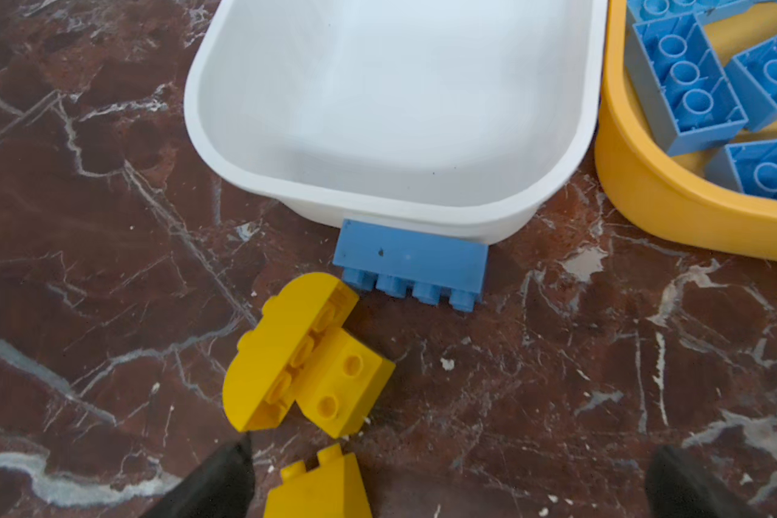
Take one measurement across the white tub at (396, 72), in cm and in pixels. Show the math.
Actual span ≈ 16.2 cm
Edge pixels: (212, 21), (602, 56)
Span in pixels = √((602 − 212)² + (56 − 21)²) = 392 px
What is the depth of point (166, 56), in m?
0.26
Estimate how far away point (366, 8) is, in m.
0.26
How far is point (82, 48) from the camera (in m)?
0.27
